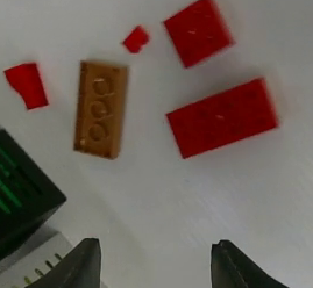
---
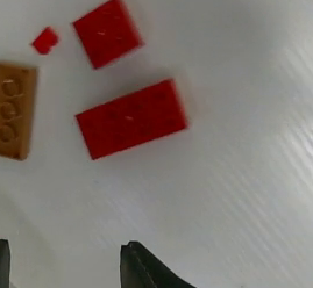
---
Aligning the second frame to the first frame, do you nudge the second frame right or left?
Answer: right
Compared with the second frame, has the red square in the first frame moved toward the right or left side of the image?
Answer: right
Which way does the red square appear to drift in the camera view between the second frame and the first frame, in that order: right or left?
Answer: right
